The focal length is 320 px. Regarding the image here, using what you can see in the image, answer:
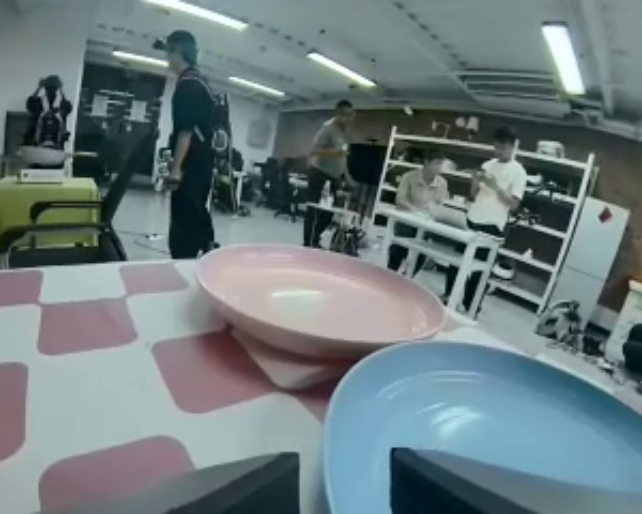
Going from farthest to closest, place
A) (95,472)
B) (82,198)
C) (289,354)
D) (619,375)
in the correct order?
(619,375), (82,198), (289,354), (95,472)

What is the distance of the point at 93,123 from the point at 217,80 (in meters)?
2.366

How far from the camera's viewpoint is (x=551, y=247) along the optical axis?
11.431 ft

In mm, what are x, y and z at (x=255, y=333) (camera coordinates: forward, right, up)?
(225, -47, -54)

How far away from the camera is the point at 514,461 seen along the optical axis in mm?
149

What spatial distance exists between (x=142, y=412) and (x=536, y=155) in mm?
4466

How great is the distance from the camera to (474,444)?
6.70 inches

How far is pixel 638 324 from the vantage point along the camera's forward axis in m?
2.193

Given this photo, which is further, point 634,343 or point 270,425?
point 634,343

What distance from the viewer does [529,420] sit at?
0.189 metres

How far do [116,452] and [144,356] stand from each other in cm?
8.3

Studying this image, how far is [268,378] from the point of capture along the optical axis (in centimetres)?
20.2

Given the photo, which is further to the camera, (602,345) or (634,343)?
(602,345)

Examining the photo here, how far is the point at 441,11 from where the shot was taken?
279.4 centimetres

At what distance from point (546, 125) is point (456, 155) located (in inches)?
53.06

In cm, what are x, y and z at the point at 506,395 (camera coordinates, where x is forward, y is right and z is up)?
(20.9, 14.2, -10.4)

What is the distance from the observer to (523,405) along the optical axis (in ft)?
0.659

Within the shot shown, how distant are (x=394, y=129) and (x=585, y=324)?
13.307ft

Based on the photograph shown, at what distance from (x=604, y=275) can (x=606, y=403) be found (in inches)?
156.37

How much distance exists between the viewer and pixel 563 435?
0.569 feet

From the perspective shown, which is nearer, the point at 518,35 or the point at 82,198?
the point at 82,198

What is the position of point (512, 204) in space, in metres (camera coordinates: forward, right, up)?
(2.445, 1.587, 0.474)

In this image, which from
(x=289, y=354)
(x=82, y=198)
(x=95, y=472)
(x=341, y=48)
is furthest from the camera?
(x=341, y=48)
